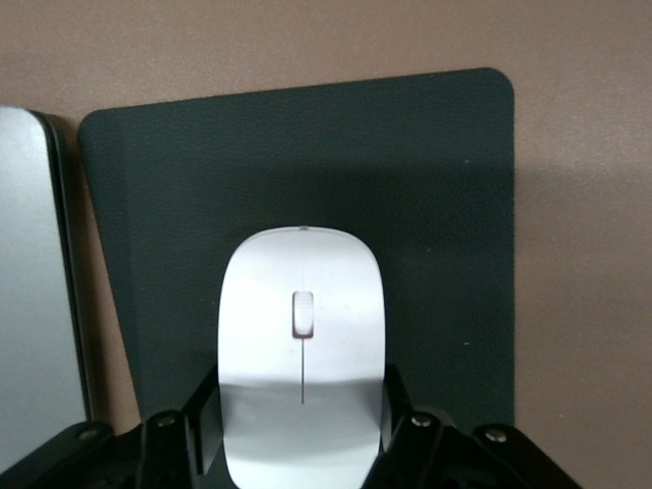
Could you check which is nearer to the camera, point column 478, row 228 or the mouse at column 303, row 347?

the mouse at column 303, row 347

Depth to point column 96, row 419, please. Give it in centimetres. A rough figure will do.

roughly 17 centimetres

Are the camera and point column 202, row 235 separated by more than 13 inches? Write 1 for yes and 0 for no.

0

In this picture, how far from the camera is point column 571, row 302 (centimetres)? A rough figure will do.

roughly 16 centimetres

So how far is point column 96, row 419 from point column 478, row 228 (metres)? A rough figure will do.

roughly 0.18 metres

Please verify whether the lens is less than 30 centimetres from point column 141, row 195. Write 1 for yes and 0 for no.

1

